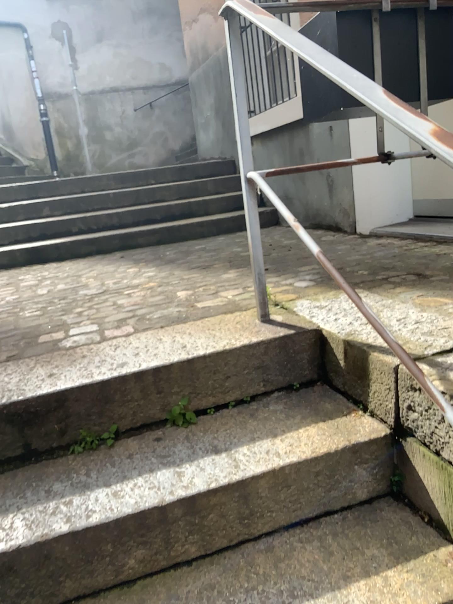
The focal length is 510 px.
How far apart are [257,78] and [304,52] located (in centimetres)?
371

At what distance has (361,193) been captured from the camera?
311 cm

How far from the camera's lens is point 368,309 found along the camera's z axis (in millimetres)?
1470

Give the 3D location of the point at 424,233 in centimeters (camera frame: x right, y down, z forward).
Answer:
(105, -32, 266)

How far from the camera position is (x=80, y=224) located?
414cm

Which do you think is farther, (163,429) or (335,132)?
(335,132)

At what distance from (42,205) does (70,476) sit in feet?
11.7

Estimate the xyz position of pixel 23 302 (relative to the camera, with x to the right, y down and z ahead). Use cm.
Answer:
(-93, 3, 234)

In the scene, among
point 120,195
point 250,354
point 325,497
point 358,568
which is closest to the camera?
point 358,568

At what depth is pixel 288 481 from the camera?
1.15 m

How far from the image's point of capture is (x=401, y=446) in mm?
1203

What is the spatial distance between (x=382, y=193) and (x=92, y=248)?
7.01ft

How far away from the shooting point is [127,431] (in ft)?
4.42

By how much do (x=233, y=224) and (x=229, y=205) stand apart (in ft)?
1.15

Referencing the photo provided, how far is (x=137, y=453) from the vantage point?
125 centimetres

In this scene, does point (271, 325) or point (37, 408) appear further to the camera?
point (271, 325)

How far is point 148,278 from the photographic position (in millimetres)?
2529

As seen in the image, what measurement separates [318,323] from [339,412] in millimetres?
290

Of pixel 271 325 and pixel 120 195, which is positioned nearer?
pixel 271 325

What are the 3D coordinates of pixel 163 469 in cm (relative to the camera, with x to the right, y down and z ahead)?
(-14, 40, 117)

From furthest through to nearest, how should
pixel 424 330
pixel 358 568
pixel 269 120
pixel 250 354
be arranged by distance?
pixel 269 120 > pixel 250 354 > pixel 424 330 > pixel 358 568

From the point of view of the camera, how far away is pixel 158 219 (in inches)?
166

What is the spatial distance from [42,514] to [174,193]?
383cm
